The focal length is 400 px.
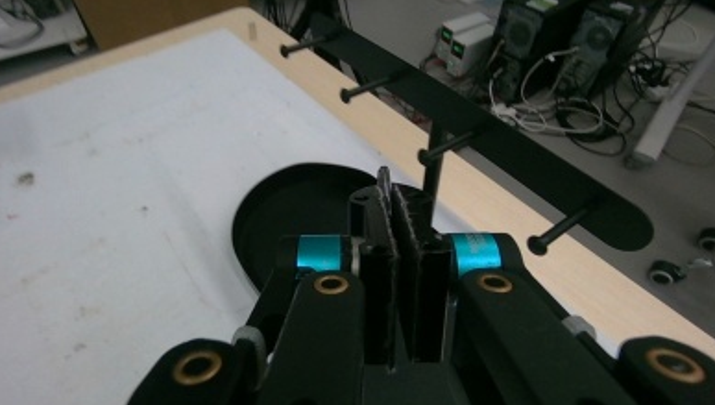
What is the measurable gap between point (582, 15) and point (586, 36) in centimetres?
7.4

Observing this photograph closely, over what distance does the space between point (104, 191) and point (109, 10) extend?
1.70m

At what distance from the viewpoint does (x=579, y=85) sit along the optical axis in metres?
1.62

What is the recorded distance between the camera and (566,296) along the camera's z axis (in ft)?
1.24

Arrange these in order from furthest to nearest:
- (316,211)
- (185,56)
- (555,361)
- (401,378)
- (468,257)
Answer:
(185,56) → (316,211) → (401,378) → (468,257) → (555,361)

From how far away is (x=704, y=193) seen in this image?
1435 millimetres

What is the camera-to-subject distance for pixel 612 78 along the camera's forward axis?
1.69 metres

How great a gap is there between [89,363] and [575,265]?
1.448 ft

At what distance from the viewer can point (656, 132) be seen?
1.52 metres

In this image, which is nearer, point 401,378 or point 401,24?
point 401,378

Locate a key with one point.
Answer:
(383, 184)

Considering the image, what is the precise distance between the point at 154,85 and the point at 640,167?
164.0 centimetres

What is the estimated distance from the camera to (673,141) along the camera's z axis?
1.61m

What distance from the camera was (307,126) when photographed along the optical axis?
0.49 m

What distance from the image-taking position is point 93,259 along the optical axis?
1.207ft

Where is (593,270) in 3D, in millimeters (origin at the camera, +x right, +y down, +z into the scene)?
(231, 67, 397)

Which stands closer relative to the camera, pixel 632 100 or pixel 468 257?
pixel 468 257

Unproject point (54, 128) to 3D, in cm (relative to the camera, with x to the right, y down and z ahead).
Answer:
(-38.2, -9.3, 49.0)
